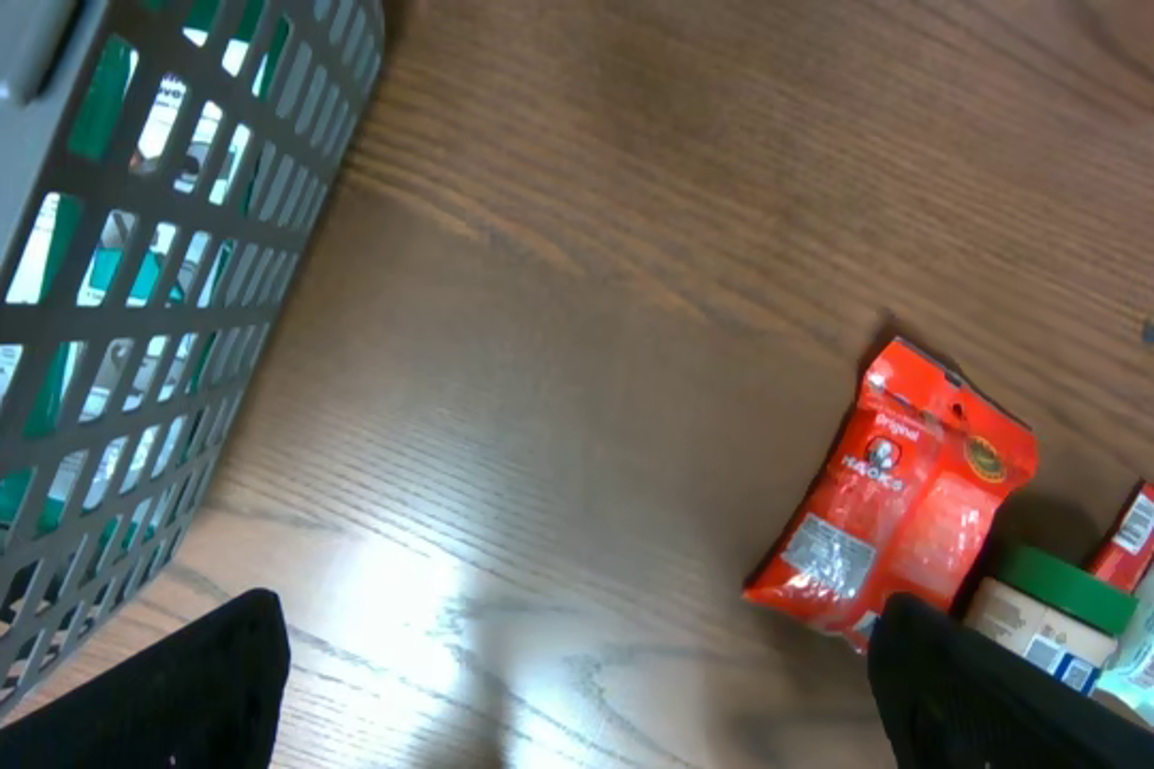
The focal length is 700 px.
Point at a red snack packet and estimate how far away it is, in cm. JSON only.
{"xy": [883, 537], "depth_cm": 37.8}
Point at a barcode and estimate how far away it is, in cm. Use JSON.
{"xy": [1131, 537], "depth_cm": 40.8}
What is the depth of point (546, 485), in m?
0.40
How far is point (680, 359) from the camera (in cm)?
39.7
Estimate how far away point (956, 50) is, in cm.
39.1
